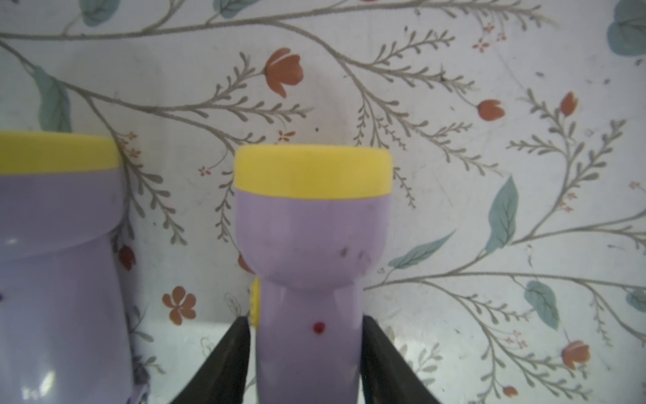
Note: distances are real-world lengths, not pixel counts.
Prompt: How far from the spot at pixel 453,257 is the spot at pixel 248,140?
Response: 9.4cm

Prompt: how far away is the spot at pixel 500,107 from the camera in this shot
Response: 8.4cm

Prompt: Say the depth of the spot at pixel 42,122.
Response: 9.5cm

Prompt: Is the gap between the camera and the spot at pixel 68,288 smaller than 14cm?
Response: yes

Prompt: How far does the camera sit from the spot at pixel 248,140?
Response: 9.0cm

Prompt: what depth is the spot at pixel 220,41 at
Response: 8.7cm

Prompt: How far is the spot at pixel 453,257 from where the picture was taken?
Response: 9.2cm

